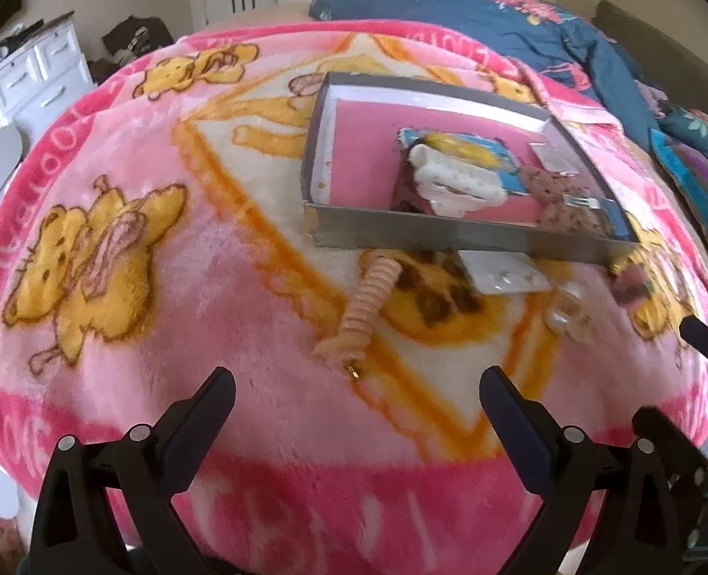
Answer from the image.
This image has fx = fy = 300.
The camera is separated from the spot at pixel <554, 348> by 6.6 in.
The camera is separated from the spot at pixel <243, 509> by 4.1 in.
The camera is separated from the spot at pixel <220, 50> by 14.4 in.
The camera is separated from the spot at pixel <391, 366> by 6.2 in.
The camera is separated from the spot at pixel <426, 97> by 11.8 in.
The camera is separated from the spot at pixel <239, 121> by 10.6 in.
